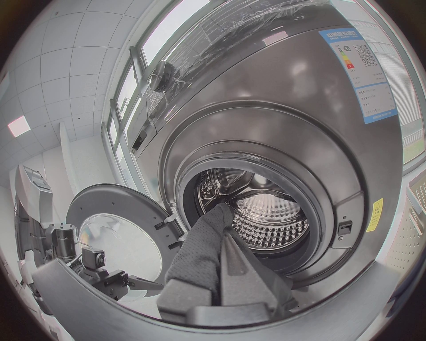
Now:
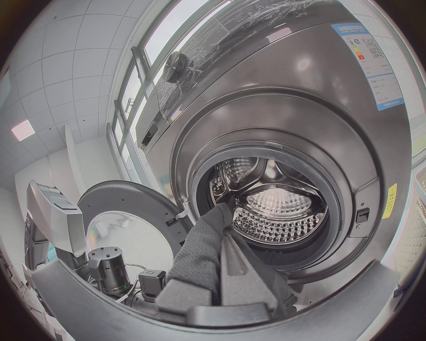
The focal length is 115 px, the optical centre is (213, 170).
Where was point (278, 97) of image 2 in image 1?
[257, 110]
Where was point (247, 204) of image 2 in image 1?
[237, 208]
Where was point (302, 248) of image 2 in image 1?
[288, 254]
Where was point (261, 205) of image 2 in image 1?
[251, 209]
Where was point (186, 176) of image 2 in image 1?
[173, 182]
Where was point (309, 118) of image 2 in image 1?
[288, 132]
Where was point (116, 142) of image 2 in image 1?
[110, 141]
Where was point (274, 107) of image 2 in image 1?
[253, 120]
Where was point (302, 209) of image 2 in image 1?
[291, 214]
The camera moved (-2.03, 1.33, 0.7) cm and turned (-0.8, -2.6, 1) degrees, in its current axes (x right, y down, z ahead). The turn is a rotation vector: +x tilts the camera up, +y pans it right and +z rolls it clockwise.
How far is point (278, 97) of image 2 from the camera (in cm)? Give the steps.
Match in image 1: (257, 110)
Lens distortion: too large to triangulate
Depth by eye ≈ 11.0 cm
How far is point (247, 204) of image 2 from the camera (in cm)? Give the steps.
Match in image 1: (237, 208)
Lens distortion: small
With the camera's turn undone = (237, 208) rotated by (0.8, 2.6, -1) degrees = (243, 206)
Shift in x = 243 - 247 = -4 px, too small to triangulate
Depth by eye ≈ 55.5 cm
